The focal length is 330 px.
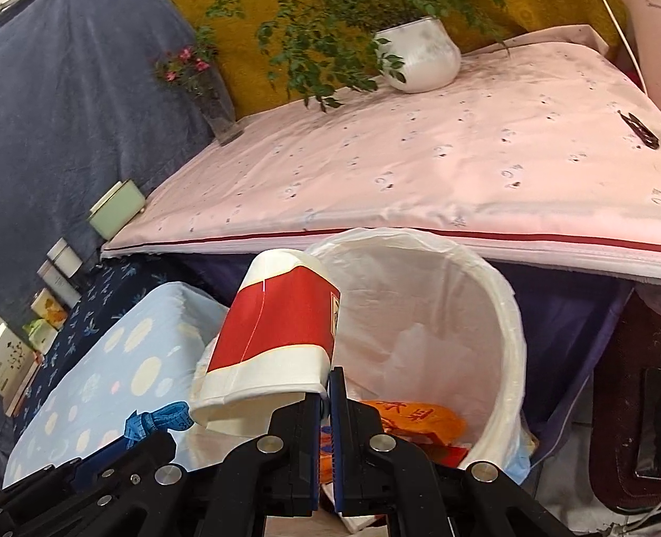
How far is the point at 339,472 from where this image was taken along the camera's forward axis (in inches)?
2.71

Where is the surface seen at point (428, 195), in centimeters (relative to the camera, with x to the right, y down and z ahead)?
(8.1, -6.1, 25.9)

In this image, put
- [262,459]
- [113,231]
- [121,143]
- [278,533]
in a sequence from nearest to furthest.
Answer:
1. [262,459]
2. [278,533]
3. [113,231]
4. [121,143]

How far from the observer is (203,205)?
1.699ft

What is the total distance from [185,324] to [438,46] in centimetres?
59.7

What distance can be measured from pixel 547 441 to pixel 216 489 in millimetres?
682

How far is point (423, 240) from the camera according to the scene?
23.8cm

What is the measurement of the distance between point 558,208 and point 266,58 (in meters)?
1.034

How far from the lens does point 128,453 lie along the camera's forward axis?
0.113 m

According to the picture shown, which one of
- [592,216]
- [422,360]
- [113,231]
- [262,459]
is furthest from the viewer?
[113,231]

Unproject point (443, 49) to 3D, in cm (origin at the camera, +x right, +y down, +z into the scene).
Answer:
(19.8, -39.2, 45.8)

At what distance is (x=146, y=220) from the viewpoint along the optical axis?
74.5cm

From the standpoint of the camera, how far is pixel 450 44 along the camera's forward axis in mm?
463

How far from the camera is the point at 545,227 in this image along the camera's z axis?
187 mm

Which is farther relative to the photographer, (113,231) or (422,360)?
(113,231)

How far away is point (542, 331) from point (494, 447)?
1.438 ft

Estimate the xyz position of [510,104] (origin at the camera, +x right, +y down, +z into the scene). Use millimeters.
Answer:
(240, -227, 352)

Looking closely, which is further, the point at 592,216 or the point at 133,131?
the point at 133,131

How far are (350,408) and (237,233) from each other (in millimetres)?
337

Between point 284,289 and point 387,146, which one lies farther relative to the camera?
point 387,146

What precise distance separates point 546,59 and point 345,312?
640 mm

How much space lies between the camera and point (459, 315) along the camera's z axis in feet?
0.854

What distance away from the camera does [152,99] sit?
3.154 feet
